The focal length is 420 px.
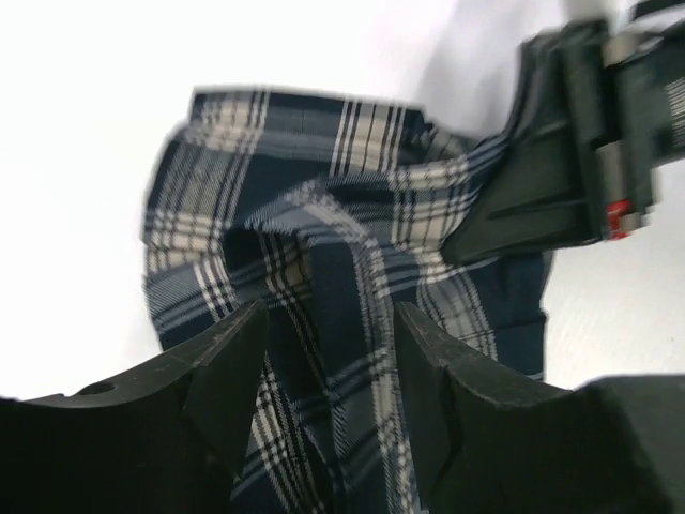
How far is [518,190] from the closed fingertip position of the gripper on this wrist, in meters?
0.118

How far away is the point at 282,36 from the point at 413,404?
0.236 m

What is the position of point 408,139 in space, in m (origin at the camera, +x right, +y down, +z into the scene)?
(0.040, -0.070, 0.254)

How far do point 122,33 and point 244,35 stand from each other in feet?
0.230

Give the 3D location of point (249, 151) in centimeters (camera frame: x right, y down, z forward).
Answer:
(-5.2, -5.9, 24.0)

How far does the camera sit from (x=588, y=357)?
284 mm

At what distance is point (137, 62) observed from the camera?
24.9cm

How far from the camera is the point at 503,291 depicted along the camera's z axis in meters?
0.224

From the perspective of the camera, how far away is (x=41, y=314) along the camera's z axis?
23.3 centimetres

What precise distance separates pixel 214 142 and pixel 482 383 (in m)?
0.210

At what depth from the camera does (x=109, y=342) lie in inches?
9.35

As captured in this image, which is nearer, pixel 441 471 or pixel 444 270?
pixel 441 471

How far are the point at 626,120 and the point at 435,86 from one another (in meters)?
0.132

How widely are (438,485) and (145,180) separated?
227 millimetres

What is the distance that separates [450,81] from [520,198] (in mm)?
116

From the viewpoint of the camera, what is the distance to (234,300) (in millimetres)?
199

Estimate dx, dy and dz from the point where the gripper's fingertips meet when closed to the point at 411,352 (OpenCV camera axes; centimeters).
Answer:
(2.6, 1.1, -3.0)

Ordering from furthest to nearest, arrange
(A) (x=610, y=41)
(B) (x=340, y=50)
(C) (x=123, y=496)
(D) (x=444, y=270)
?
(B) (x=340, y=50)
(D) (x=444, y=270)
(A) (x=610, y=41)
(C) (x=123, y=496)

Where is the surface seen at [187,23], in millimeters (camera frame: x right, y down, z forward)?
(-92, -140, 254)

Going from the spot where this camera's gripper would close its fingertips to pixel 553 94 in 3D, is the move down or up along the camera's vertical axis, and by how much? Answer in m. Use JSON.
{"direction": "up", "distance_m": 0.088}

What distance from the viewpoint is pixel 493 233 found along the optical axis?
21.2 centimetres

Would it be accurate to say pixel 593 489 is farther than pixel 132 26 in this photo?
No

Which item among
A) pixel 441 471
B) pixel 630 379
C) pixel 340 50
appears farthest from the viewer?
pixel 340 50

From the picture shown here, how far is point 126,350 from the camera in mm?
239

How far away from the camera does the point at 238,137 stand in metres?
0.243

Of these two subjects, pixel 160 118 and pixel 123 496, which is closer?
pixel 123 496

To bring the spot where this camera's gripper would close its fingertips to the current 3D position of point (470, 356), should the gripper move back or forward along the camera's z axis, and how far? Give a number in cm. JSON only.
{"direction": "back", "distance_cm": 5.6}
